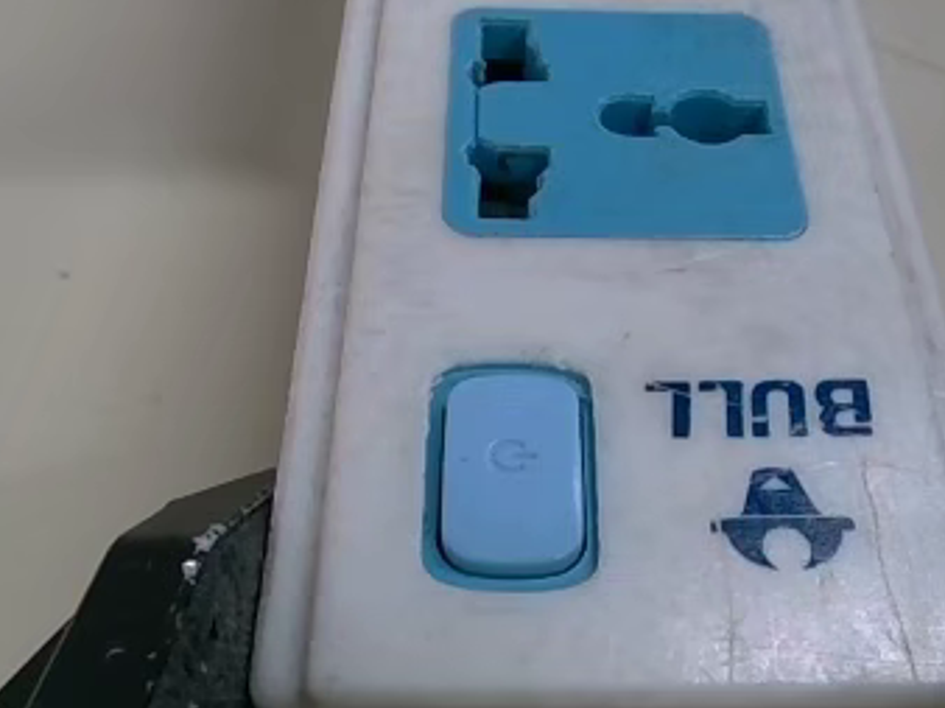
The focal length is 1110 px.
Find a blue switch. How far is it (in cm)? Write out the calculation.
Pixel: (513, 479)
Endpoints: (426, 477), (594, 477)
Size in pixels = 594 − 426 = 168 px
Physical size ≈ 1.3 cm
Distance = focal length × physical size / size in pixels = 1110 × 1.3 / 168 = 8.6 cm
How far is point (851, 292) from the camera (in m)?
0.094
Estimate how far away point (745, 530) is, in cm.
8.2
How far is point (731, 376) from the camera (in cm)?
8.9
